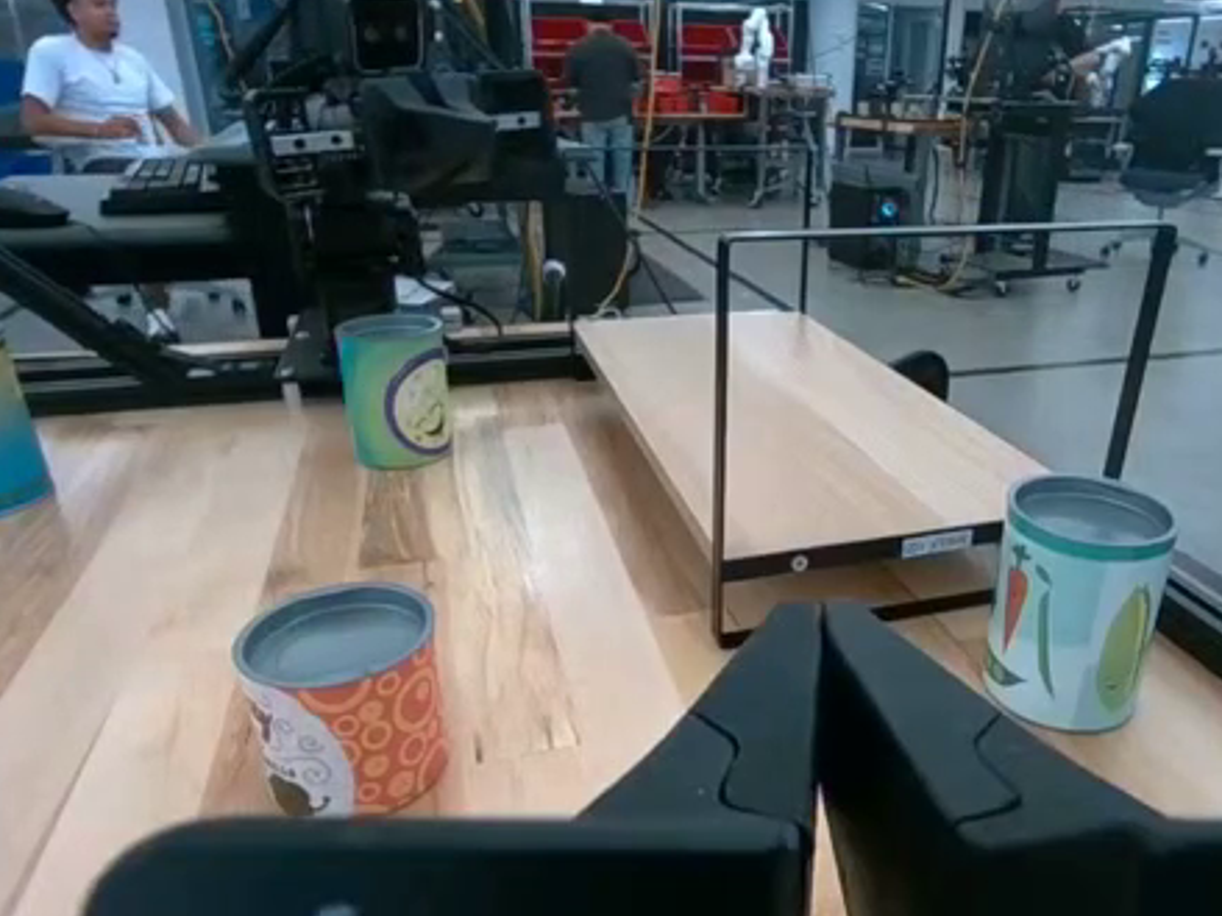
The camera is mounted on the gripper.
Do you know how wide the tall can at pixel (391, 343) is?
Answer:
6.1cm
What is the maximum extent of the tall can at pixel (391, 343)?
Answer:
9.8cm
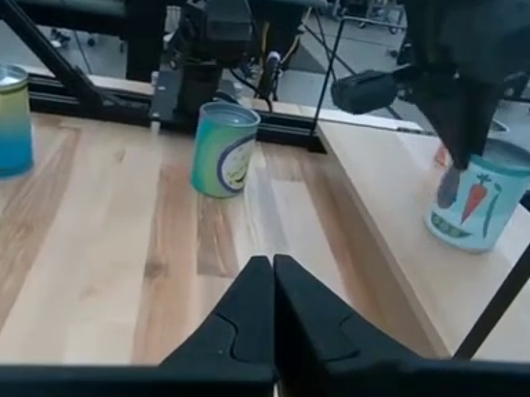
Do you know how wide the pale-blue-topped can at pixel (482, 190) is?
Answer:
6.3cm
What is the maximum extent of the pale-blue-topped can at pixel (482, 190)?
Answer:
9.7cm
